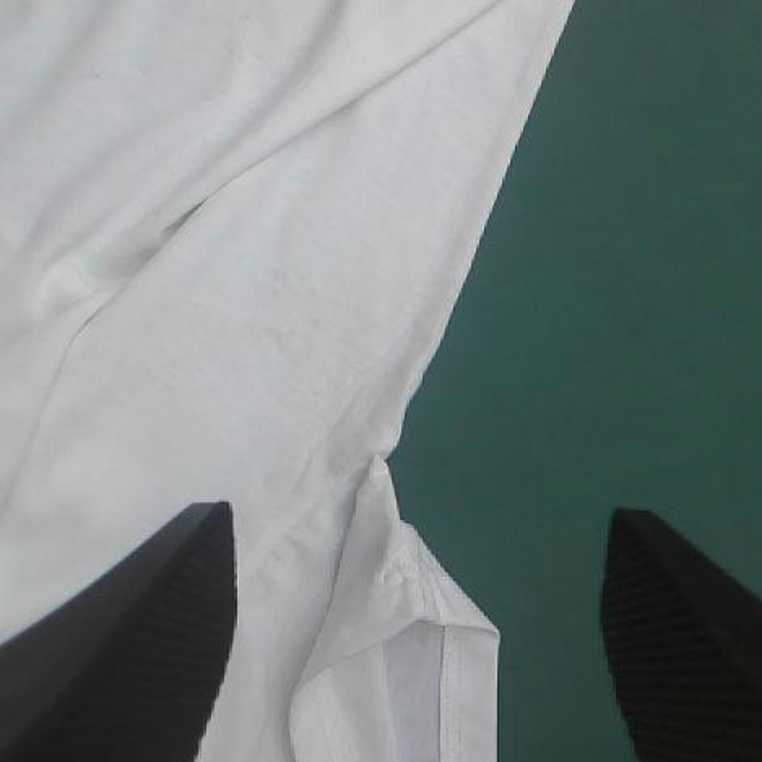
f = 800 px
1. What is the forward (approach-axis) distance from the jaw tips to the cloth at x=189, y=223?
22.2 cm.
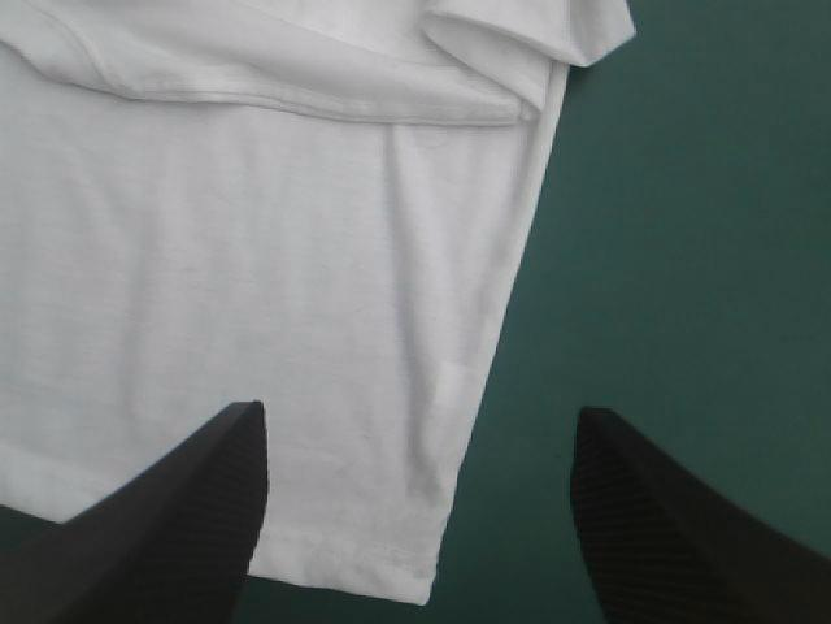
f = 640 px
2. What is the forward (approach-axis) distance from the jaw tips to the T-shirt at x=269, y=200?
17.5 cm.
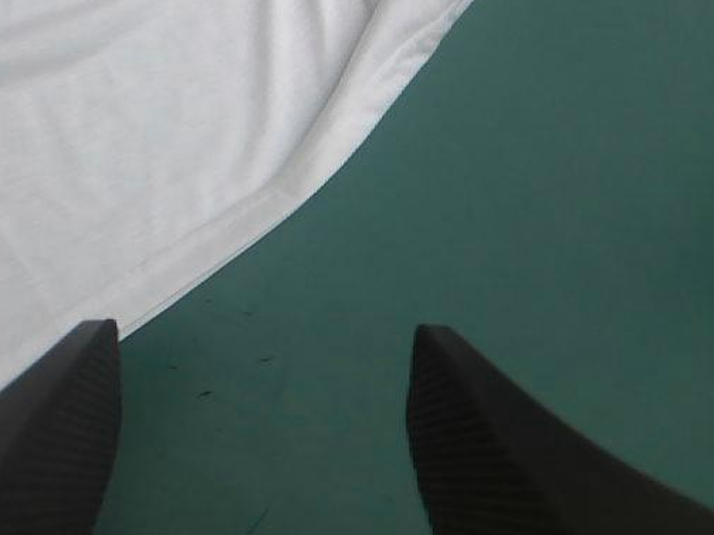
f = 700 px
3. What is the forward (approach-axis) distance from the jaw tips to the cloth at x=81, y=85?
22.8 cm.
